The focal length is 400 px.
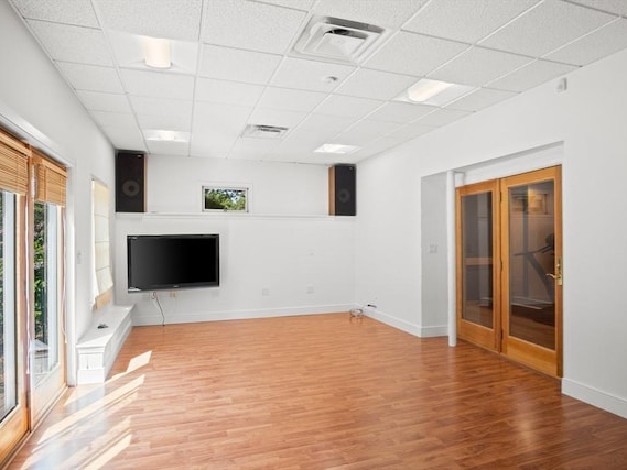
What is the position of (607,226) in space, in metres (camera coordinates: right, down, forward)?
(2.36, -0.07, 3.21)

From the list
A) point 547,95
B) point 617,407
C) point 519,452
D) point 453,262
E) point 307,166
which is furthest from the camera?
point 307,166

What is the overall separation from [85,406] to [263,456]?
175 centimetres

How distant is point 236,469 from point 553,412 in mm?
2496

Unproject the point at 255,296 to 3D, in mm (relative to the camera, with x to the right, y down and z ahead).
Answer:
(-1030, 1090, 7102)

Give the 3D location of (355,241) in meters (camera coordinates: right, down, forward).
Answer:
(0.80, 0.13, 7.67)

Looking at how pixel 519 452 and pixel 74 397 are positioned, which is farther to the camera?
pixel 74 397

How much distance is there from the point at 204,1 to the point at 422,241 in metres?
4.12

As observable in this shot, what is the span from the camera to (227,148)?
244 inches

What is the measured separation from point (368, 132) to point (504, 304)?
8.95 feet

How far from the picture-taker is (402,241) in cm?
605

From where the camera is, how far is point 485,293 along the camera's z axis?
5.03 metres

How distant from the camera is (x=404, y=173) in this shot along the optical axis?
236 inches

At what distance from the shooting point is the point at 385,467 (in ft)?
7.97

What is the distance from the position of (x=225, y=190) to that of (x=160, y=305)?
87.9 inches

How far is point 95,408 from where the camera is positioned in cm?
329

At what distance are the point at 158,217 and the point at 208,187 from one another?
3.28 feet

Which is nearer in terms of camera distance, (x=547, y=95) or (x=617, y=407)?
(x=617, y=407)

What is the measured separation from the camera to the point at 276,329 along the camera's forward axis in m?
6.16

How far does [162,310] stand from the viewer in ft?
21.5

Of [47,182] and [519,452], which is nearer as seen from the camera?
[519,452]

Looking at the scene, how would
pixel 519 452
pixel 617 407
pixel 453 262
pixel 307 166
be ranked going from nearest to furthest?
pixel 519 452 < pixel 617 407 < pixel 453 262 < pixel 307 166

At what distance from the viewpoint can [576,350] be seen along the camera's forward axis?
3467mm
